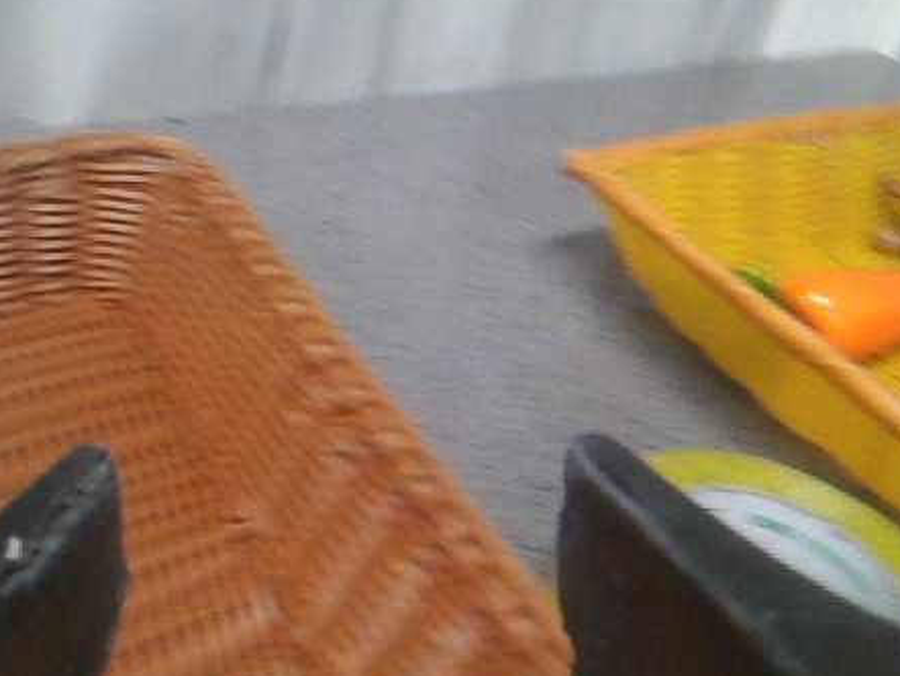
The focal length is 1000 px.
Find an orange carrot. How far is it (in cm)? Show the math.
Position in the image: (872, 311)
Opposite edges: (885, 269), (887, 349)
Apparent span = √((887 - 885)² + (349 - 269)²) = 80 px
Physical span ≈ 3.6 cm
Distance from the camera = focal length × physical span / apparent span = 1000 × 3.6 / 80 = 45.0 cm
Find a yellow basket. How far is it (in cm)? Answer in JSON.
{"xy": [776, 199], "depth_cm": 49.3}
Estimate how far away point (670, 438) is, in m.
0.396
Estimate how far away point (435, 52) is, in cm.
64.4
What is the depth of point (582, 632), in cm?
11.4
